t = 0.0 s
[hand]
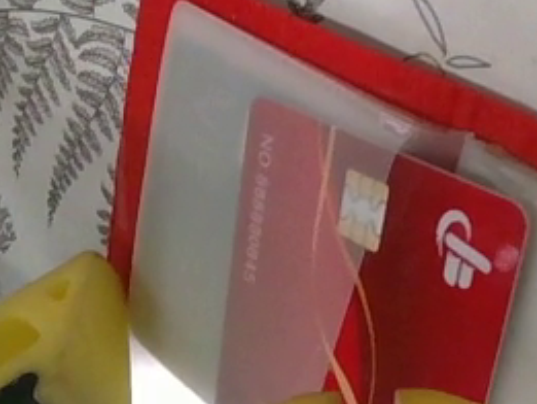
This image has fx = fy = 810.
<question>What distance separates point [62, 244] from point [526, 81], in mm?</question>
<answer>~128 millimeters</answer>
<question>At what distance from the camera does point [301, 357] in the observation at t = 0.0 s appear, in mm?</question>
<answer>~141 millimeters</answer>
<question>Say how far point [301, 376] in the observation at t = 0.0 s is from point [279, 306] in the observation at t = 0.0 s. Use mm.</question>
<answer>~13 millimeters</answer>
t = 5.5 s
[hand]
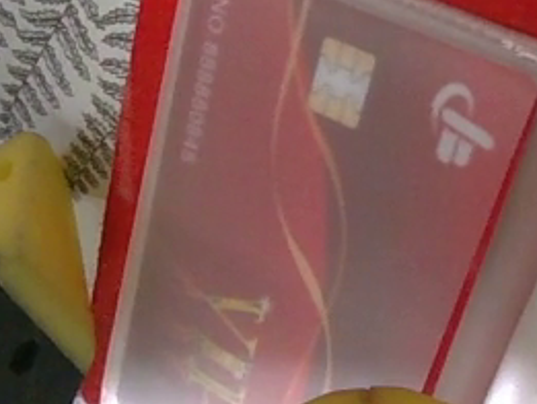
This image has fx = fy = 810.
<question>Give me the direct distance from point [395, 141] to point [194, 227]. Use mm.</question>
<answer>~40 millimeters</answer>
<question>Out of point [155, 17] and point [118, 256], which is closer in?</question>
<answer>point [155, 17]</answer>
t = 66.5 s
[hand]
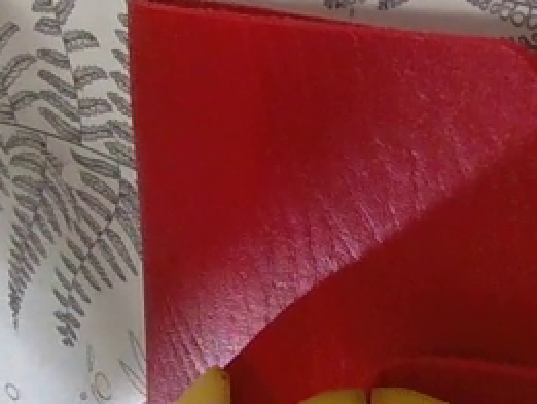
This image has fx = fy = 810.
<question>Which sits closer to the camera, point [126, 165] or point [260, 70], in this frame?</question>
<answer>point [260, 70]</answer>
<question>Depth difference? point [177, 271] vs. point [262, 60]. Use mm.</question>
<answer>~26 millimeters</answer>
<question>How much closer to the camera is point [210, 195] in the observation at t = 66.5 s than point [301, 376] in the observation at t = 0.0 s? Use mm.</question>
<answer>22 millimeters</answer>
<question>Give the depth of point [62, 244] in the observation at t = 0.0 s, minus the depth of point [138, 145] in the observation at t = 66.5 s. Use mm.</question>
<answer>71 millimeters</answer>
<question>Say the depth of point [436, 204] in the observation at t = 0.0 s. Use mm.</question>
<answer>~114 millimeters</answer>
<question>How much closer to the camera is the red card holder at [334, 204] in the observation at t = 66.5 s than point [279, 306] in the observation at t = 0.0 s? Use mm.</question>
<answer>41 millimeters</answer>
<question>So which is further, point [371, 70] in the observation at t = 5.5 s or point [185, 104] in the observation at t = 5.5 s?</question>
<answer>point [185, 104] in the observation at t = 5.5 s</answer>
